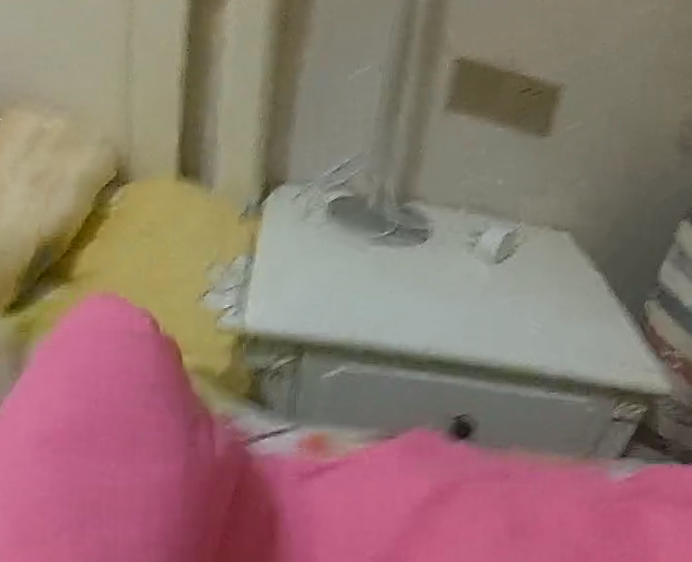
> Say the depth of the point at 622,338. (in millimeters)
770 millimeters.
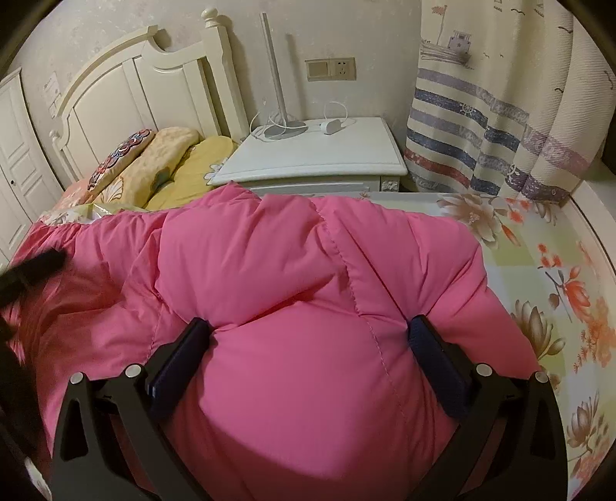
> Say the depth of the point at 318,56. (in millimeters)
609 millimeters.
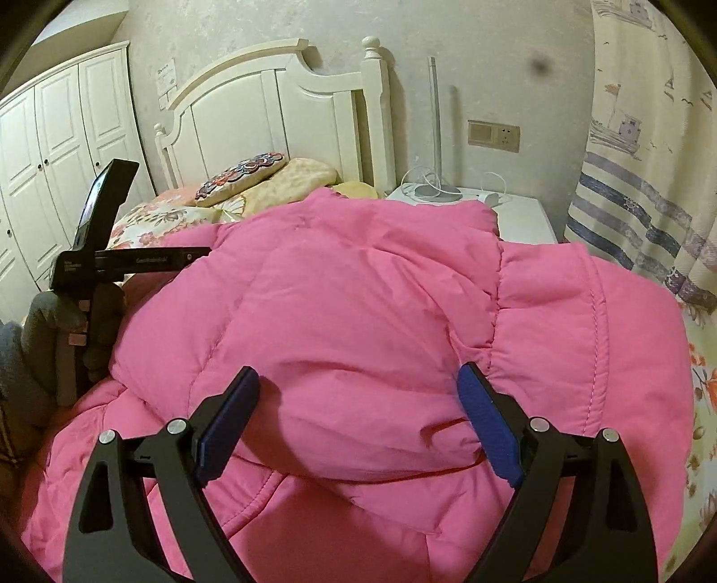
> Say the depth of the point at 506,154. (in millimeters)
724 millimeters.
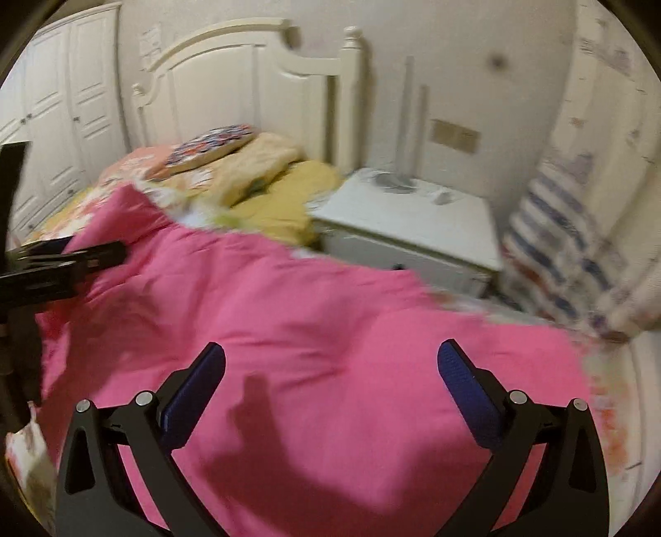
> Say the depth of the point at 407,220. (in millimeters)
663 millimeters.
